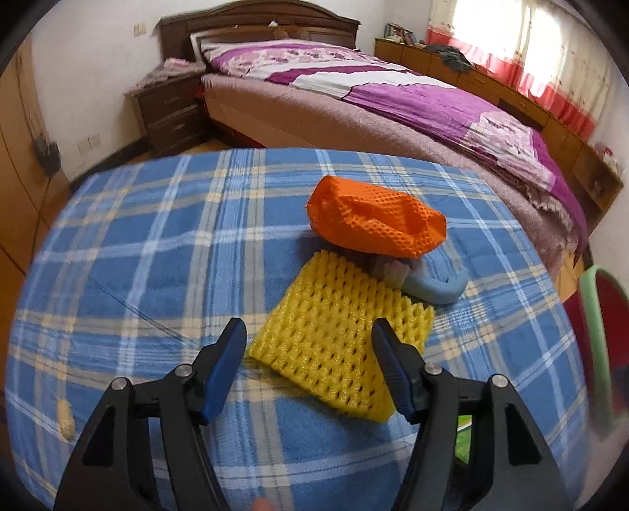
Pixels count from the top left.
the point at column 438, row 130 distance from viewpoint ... 21.6 inches.
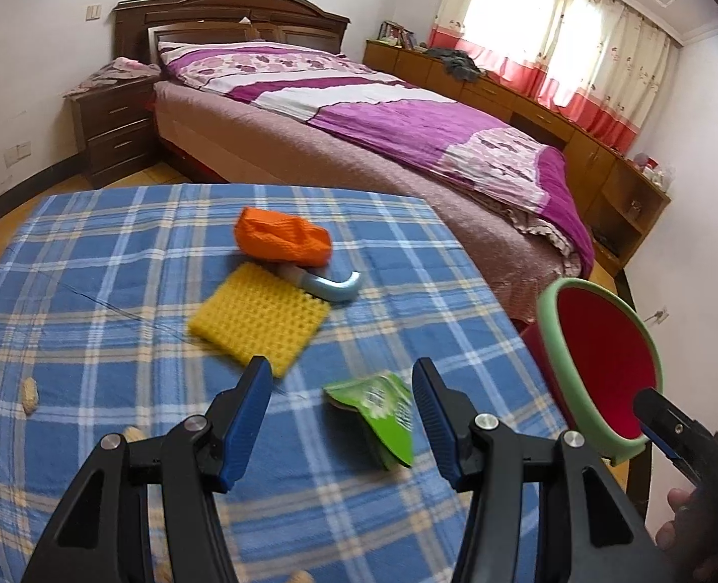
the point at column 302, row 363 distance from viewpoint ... 8.4 inches.
